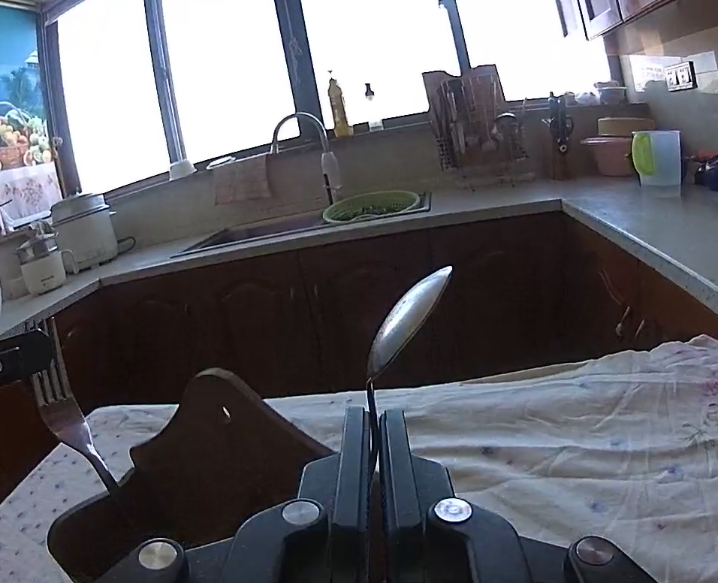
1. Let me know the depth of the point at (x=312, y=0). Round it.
Its depth is about 167 cm.
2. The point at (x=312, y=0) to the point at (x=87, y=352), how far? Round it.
161 cm
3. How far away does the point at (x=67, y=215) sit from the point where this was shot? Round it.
About 157 cm.
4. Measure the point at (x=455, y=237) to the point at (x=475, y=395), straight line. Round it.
Straight line: 79 cm.
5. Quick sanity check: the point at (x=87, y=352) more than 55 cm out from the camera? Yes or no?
yes
